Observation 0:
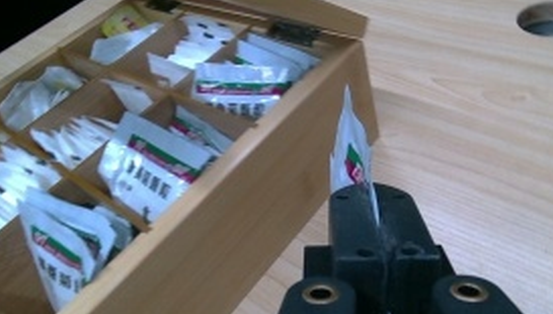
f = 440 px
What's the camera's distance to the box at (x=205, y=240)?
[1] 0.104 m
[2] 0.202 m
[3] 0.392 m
[2]
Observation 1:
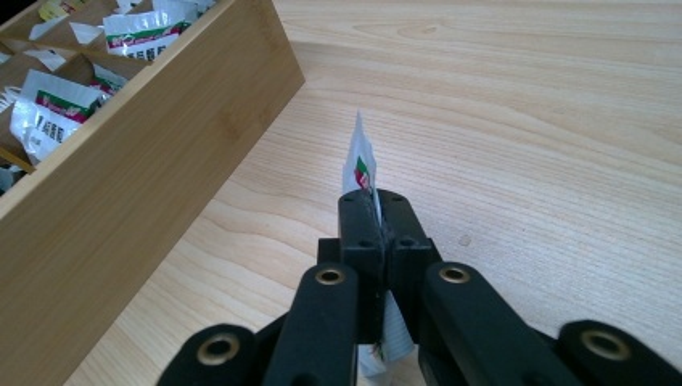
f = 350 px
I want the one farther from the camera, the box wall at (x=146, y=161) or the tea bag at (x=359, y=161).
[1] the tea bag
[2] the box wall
[2]
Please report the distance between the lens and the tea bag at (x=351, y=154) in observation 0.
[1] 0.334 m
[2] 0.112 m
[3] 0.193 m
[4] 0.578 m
[2]
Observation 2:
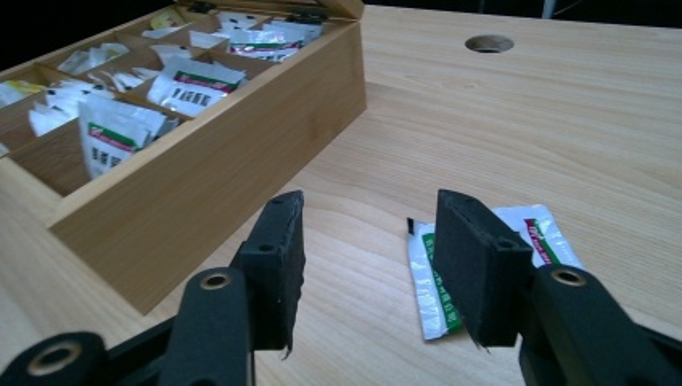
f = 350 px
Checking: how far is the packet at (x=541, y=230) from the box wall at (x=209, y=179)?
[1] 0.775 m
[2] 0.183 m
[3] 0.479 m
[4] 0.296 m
[2]
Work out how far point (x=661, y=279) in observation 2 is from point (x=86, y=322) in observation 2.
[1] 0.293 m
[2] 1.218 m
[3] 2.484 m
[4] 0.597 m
[1]
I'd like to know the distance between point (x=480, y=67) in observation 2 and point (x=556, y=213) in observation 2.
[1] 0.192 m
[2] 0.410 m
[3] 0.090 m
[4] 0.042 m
[1]
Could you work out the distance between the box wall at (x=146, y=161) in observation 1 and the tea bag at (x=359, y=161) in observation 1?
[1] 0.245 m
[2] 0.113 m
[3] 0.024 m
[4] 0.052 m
[2]
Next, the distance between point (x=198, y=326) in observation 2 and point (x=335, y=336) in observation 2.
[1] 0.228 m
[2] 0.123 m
[2]
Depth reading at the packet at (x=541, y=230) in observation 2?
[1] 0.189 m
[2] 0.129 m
[1]
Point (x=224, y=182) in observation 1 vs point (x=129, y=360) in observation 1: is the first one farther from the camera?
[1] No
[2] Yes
[2]
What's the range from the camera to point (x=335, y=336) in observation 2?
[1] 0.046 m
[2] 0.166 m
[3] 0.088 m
[2]
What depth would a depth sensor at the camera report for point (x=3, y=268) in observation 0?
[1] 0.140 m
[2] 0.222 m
[2]
